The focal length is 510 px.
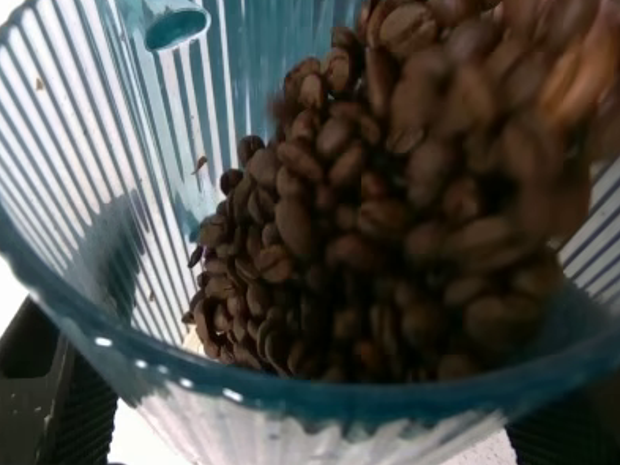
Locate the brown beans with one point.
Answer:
[418,221]

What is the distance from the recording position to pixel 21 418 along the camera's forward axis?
0.066m

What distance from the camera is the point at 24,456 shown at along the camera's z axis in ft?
0.205

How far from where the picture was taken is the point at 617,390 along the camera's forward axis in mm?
80

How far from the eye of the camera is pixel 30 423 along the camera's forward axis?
6.6 centimetres

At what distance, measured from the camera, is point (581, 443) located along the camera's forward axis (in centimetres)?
8.0

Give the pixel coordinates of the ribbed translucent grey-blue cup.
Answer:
(119,188)
